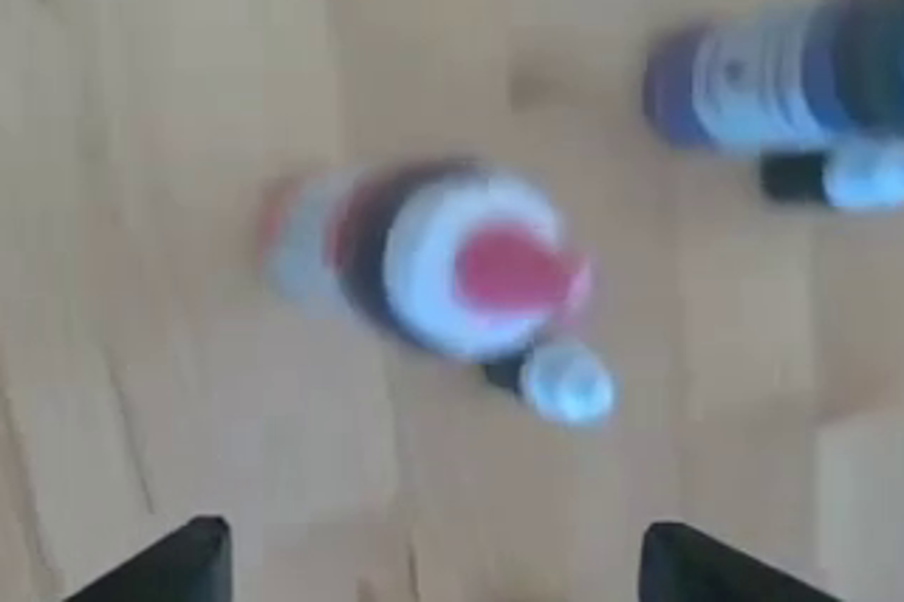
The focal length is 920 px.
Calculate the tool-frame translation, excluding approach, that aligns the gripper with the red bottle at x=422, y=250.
Right by 1 millimetre, up by 27 millimetres.

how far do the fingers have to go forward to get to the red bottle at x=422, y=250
43 millimetres.

